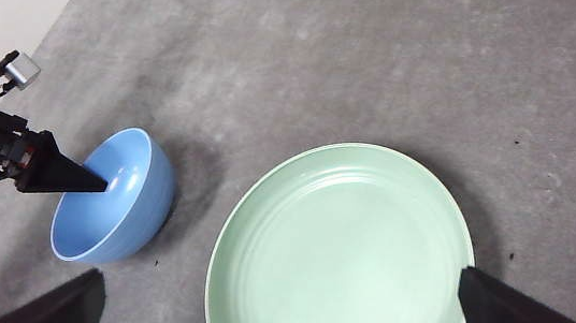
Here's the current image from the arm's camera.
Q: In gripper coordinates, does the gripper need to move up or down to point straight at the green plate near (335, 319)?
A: Move the gripper down.
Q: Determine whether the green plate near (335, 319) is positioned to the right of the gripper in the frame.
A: Yes
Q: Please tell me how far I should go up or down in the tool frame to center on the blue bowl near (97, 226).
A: The gripper should go 16 cm down.
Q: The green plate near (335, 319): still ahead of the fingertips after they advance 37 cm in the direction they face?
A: No
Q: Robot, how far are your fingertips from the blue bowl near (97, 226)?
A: Something like 41 cm.
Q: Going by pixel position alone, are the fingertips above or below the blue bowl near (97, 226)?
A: The fingertips appear below the blue bowl near (97, 226) in the photo.
